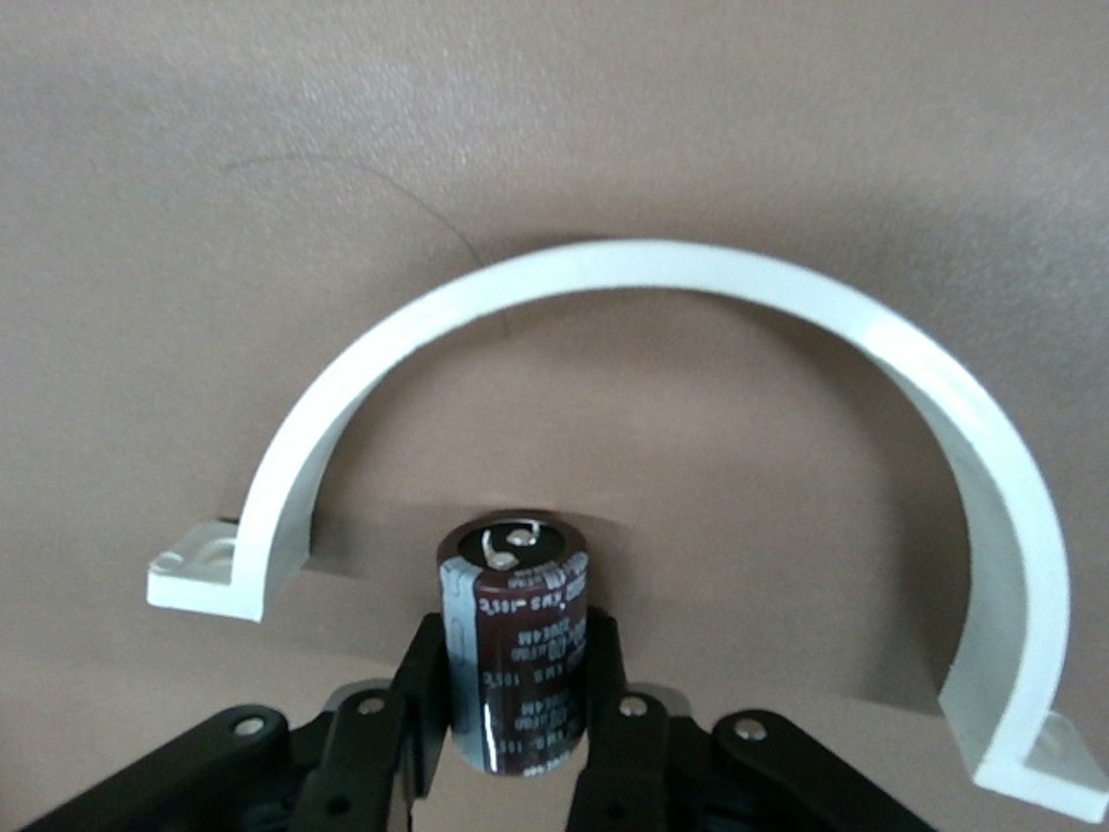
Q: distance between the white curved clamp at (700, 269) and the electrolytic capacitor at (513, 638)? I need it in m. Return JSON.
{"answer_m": 0.076}

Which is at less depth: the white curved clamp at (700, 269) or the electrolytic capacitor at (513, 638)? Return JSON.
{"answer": "white curved clamp"}

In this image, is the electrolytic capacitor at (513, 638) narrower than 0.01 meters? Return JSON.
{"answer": false}

